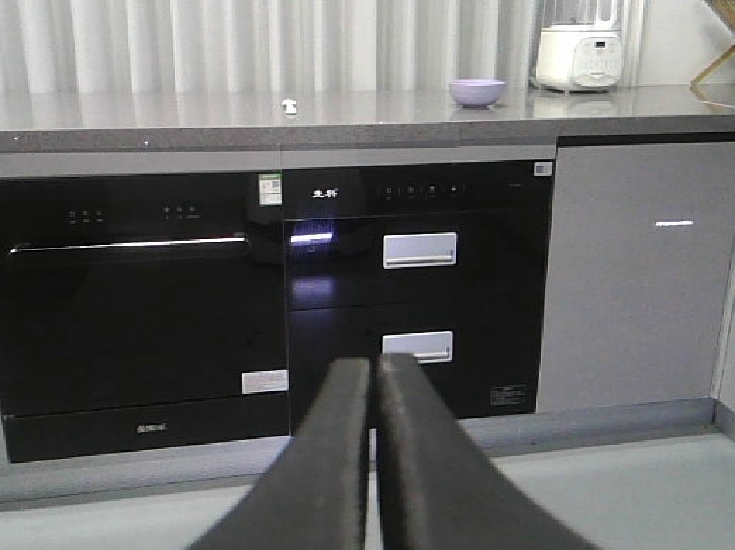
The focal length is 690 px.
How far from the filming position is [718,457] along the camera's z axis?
1.72m

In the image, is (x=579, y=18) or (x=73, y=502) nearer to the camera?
(x=73, y=502)

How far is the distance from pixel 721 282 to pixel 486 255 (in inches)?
23.13

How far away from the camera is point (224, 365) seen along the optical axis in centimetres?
150.9

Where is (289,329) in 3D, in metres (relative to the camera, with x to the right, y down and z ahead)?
(-0.167, 0.118, 1.510)

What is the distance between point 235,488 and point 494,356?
65.7cm

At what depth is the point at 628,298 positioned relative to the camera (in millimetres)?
1629

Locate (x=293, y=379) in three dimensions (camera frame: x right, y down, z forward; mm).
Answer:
(-162, 228, 1555)

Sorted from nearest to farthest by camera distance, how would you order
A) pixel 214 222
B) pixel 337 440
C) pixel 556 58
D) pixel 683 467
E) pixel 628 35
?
1. pixel 337 440
2. pixel 214 222
3. pixel 683 467
4. pixel 556 58
5. pixel 628 35

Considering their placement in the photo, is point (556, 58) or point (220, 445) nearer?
point (220, 445)

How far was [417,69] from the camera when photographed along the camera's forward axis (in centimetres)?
197.5

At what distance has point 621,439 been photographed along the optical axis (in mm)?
1789

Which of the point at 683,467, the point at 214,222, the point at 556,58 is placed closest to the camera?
the point at 214,222

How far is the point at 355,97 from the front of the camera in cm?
178.3

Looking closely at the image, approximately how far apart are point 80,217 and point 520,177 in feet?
2.92

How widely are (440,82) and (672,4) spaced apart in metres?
0.72

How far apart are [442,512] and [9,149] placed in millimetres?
1394

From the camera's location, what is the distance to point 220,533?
0.229 ft

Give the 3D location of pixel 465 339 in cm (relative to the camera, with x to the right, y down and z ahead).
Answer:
(22.2, 14.7, 159.7)

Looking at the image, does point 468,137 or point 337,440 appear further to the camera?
point 468,137

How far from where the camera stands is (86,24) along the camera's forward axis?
71.40 inches

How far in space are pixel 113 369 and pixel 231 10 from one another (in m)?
0.98

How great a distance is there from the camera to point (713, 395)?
1777 mm
